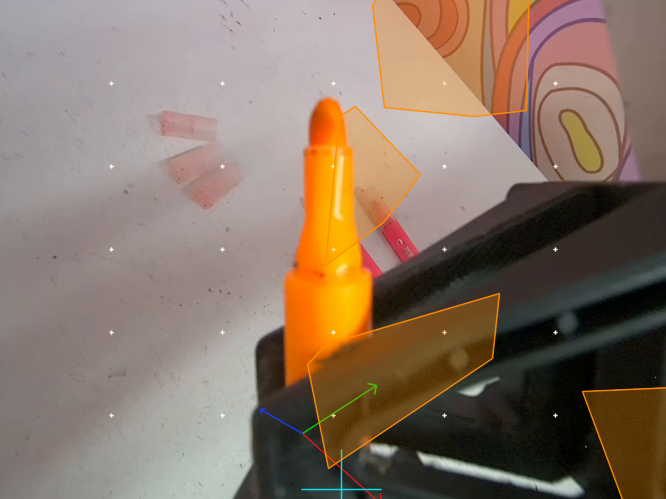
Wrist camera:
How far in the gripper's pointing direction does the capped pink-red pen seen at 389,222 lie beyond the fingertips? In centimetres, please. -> 23.5 cm
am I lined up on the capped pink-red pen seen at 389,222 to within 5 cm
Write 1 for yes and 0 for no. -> 0
